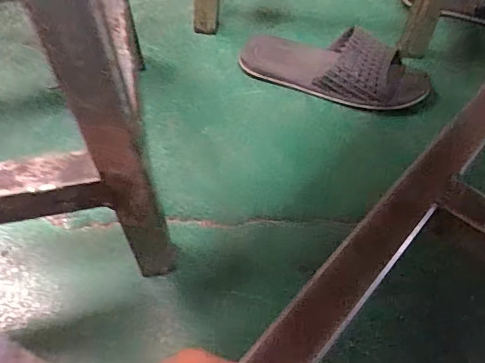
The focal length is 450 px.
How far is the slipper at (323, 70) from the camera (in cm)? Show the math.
Opposite edges: (253, 36), (431, 90)
True size across the line of sight: about 22.3 cm
Size in the image = sqrt((431 - 253)^2 + (90 - 36)^2) = 186 px
Depth = focal length * true size / size in the image = 450 * 22.3 / 186 = 54.0 cm
